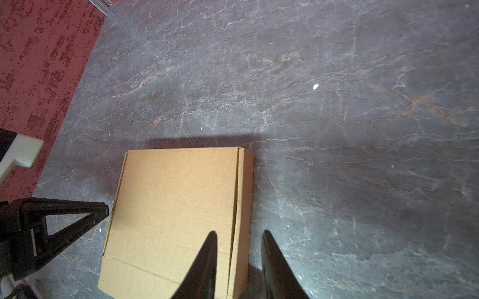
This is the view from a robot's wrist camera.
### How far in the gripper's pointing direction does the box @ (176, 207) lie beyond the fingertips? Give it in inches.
3.5 inches in the pointing direction.

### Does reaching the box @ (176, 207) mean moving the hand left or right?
Left!

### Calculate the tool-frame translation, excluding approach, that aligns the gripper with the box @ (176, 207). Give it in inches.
The gripper should go 2.8 inches to the left and 2.6 inches down.

